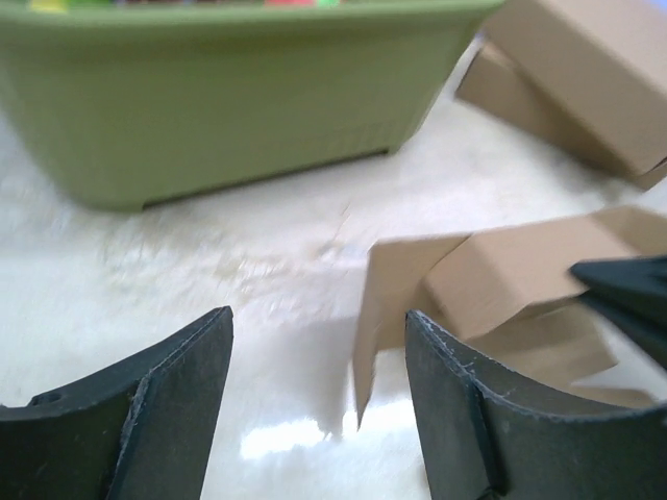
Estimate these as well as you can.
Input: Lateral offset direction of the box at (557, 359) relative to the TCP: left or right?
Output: Right
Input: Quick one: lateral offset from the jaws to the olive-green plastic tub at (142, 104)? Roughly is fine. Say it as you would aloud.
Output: Left by ten centimetres
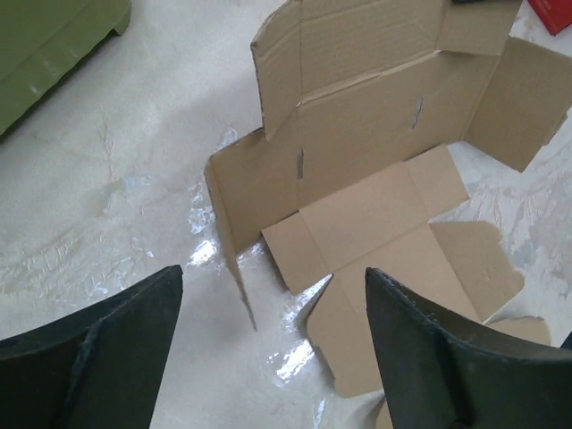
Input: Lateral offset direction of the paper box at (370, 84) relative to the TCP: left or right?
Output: Right
